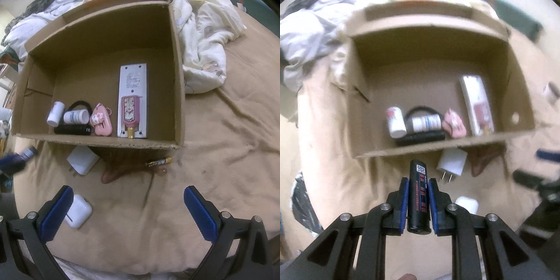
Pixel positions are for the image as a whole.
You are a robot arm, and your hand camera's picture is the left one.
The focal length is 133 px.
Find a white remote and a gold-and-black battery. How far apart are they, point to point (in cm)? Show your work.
White remote: at (133, 78), depth ≈ 18.5 cm
Gold-and-black battery: at (159, 162), depth ≈ 18.2 cm
Gap across the image ≈ 13.3 cm
Depth gap = 18.5 − 18.2 = 0.3 cm
Distance = √(gap across the image² + depth gap²) = √(13.3² + 0.3²) = 13.3 cm
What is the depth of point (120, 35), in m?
0.161
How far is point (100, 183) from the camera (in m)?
0.201
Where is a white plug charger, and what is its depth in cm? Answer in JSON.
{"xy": [83, 160], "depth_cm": 19.7}
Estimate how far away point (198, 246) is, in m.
0.135
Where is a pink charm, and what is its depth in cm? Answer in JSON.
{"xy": [102, 123], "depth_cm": 21.3}
